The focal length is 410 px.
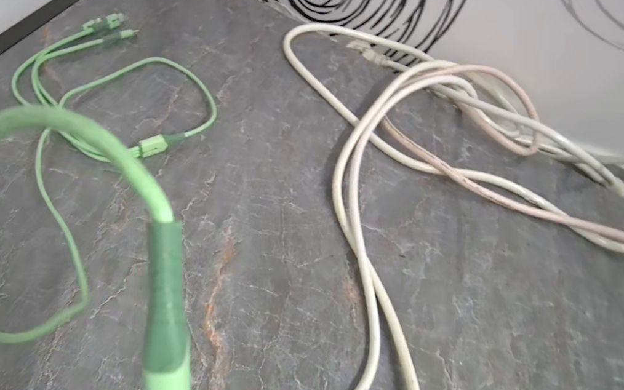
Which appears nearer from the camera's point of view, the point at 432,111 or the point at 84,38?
the point at 84,38

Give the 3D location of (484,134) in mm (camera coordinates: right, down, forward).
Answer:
(164, -53, 476)

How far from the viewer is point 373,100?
17.94 inches

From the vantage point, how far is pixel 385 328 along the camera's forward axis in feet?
1.04

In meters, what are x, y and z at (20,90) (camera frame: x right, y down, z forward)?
(-0.253, -0.087, 0.323)

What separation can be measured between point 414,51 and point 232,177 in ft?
0.89

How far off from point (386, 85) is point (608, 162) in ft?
0.79

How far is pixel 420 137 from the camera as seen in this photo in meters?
0.44

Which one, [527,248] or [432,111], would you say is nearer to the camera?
[527,248]

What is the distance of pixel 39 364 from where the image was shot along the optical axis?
8.54 inches

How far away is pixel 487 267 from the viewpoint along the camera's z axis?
38.1 centimetres

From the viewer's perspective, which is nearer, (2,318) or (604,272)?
(2,318)

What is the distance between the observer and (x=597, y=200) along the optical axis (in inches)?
18.53

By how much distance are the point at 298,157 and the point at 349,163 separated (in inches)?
1.88

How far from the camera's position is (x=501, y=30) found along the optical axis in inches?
19.60

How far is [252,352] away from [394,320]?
10.6 cm

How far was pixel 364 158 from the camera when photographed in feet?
1.33

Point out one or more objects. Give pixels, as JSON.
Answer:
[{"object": "green cable", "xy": [164, 288]}]
